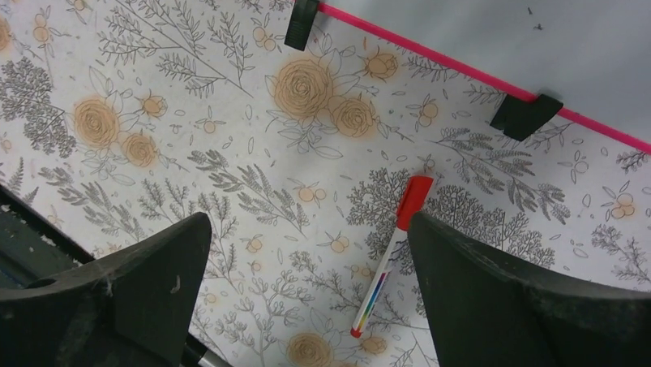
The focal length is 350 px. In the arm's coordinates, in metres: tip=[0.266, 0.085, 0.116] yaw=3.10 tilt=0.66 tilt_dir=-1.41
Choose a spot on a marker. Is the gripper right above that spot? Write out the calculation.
Marker: pixel (417, 188)
Going straight down, the gripper lands at: (335, 166)
Offset right in the image ~ 0.060 m
Offset up in the image ~ -0.013 m
Image right, in the arm's axes = (cos(yaw), sin(yaw)) = (cos(3.10), sin(3.10)) = (-0.999, 0.042)
Image up, in the arm's axes = (-sin(yaw), cos(yaw)) = (-0.042, -0.999)
Move = offset right * image right + offset up * image up = 0.060 * (-0.999, 0.042) + (-0.013) * (-0.042, -0.999) = (-0.059, 0.016) m
Target = tip + move = (0.266, 0.085) + (-0.059, 0.016) = (0.207, 0.101) m
Length of the move = sqrt((-0.059)**2 + 0.016**2) = 0.061 m
Lined up (within 0.02 m)? 0.061 >= 0.02, so no
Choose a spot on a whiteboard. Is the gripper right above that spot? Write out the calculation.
Whiteboard: pixel (568, 50)
Going straight down, the gripper lands at: (335, 166)
Offset right in the image ~ 0.146 m
Offset up in the image ~ 0.078 m
Image right, in the arm's axes = (cos(yaw), sin(yaw)) = (cos(3.10), sin(3.10)) = (-0.999, 0.042)
Image up, in the arm's axes = (-sin(yaw), cos(yaw)) = (-0.042, -0.999)
Move = offset right * image right + offset up * image up = 0.146 * (-0.999, 0.042) + 0.078 * (-0.042, -0.999) = (-0.149, -0.072) m
Target = tip + move = (0.266, 0.085) + (-0.149, -0.072) = (0.117, 0.013) m
Length of the move = sqrt((-0.149)**2 + (-0.072)**2) = 0.165 m
Lined up (within 0.02 m)? 0.165 >= 0.02, so no
